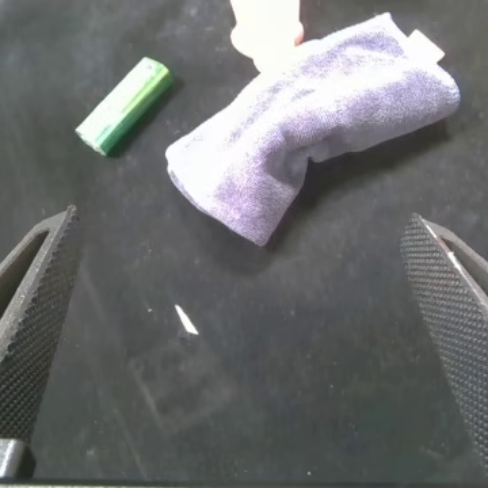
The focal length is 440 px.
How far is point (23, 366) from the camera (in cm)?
8.6
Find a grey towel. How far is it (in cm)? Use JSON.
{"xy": [357, 92], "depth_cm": 24.9}
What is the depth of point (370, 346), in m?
0.231
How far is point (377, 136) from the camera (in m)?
0.259
